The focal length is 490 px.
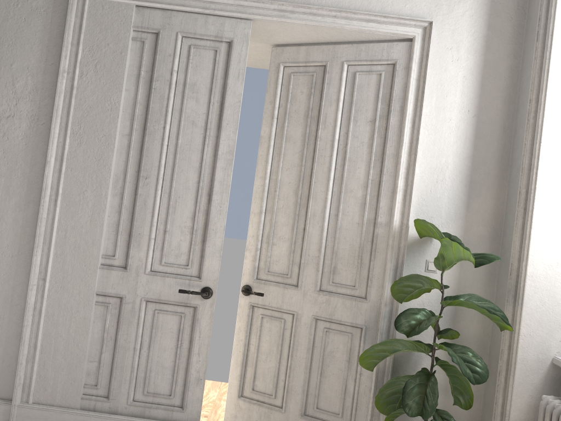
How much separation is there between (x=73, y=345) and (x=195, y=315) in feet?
2.67

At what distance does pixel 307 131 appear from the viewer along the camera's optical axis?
3.47 meters

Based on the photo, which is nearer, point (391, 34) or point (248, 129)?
point (391, 34)

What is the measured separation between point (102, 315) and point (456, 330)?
2312 millimetres

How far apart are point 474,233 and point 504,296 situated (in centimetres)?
43

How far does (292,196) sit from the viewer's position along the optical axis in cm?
349

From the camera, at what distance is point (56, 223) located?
3.18m

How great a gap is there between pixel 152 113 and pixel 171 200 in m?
0.59

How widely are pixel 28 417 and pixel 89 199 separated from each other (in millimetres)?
1451

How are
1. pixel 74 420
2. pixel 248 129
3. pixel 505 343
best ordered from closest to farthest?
pixel 505 343 < pixel 74 420 < pixel 248 129

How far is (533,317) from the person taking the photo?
2.77m

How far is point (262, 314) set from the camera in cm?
351

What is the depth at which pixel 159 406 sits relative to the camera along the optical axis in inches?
125

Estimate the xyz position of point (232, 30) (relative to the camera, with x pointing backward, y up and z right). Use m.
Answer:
(-3.23, 1.23, -0.32)

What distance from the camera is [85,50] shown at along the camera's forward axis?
322cm

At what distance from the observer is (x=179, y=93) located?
3.24m

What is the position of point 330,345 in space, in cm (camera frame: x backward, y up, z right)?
(-329, -89, 34)

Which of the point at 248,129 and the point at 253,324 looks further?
the point at 248,129

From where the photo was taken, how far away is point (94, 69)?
3217 millimetres

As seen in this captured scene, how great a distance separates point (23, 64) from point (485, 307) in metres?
3.23

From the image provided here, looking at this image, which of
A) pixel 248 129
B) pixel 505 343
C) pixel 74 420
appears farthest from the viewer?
pixel 248 129

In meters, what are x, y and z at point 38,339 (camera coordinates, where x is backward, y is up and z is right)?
(-3.15, -0.81, -1.57)
